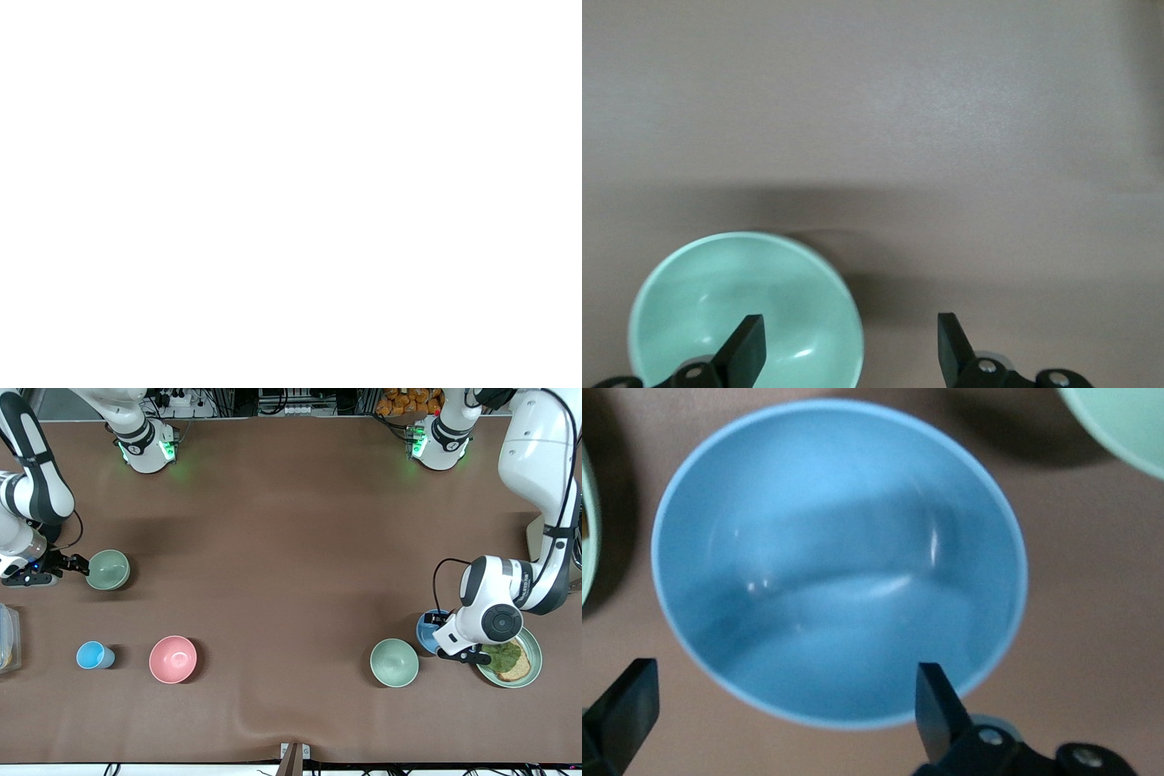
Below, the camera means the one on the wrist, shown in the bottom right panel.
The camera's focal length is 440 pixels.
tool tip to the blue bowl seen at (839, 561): 6.5 centimeters.
